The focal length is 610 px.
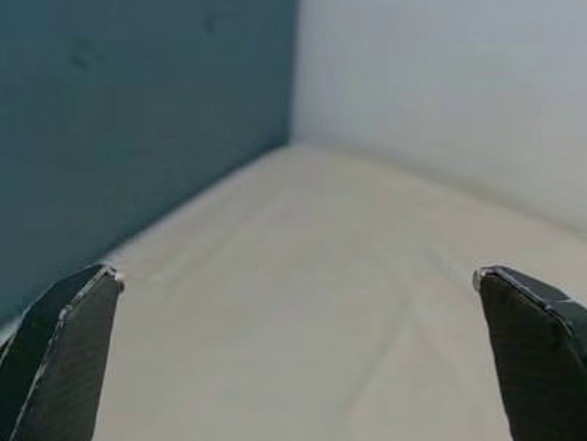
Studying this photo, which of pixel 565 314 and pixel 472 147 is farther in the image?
pixel 472 147

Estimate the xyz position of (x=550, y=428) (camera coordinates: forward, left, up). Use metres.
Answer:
(0.086, -0.036, -0.029)

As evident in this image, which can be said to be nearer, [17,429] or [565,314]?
[17,429]

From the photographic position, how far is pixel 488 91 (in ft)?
2.778

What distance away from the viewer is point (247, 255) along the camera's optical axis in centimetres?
77.9

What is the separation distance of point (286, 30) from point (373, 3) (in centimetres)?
13.2

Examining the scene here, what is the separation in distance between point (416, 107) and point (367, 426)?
20.34 inches

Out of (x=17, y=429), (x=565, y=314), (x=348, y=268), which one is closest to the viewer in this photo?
(x=17, y=429)

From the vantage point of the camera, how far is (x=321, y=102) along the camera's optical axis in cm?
100.2

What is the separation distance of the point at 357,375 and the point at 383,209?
12.42 inches

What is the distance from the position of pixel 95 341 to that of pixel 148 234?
0.711 meters

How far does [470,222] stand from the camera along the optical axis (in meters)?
0.865

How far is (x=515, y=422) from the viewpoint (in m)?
0.098

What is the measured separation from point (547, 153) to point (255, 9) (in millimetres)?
444

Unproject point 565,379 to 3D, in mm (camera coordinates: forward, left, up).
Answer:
(83, -36, -21)

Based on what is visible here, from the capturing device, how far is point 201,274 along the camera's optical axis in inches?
29.28

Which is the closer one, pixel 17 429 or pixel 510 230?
pixel 17 429

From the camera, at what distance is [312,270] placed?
2.513ft

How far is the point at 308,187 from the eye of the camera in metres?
0.907

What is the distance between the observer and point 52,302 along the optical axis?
89 millimetres

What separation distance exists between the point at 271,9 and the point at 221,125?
17.4 centimetres

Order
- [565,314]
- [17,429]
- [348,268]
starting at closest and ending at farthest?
1. [17,429]
2. [565,314]
3. [348,268]

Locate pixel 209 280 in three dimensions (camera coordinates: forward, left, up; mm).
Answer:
(734, 103, -73)
